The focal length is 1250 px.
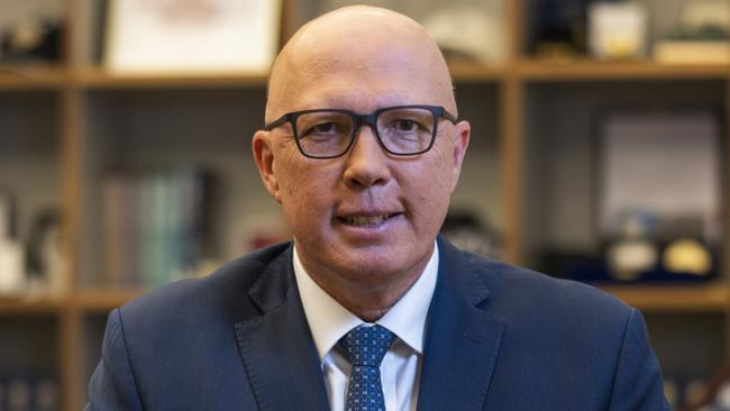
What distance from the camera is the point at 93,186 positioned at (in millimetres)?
3637

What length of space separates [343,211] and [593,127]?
2.22 metres

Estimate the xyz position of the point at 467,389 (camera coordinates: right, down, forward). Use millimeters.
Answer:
(134, 239, 1631)

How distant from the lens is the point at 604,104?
3609mm

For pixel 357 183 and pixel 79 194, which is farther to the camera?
pixel 79 194

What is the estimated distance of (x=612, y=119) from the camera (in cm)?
358

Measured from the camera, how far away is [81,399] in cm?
362

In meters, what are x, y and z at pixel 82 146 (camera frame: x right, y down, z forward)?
(-0.81, -0.17, 3.58)

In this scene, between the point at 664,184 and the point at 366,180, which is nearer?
the point at 366,180

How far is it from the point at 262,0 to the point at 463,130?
2.01 metres

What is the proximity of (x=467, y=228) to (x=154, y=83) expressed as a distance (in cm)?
96

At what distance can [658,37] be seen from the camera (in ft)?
11.7

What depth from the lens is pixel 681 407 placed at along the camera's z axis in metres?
3.46

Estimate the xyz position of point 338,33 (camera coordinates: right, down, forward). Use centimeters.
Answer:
(-3, -21, 156)

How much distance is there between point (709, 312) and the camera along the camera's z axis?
358cm

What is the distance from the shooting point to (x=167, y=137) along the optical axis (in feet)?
12.6

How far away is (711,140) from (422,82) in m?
2.16

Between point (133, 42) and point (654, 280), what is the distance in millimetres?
1615

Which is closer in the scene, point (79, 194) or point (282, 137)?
point (282, 137)

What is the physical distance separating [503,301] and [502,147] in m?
1.83

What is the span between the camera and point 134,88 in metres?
3.56
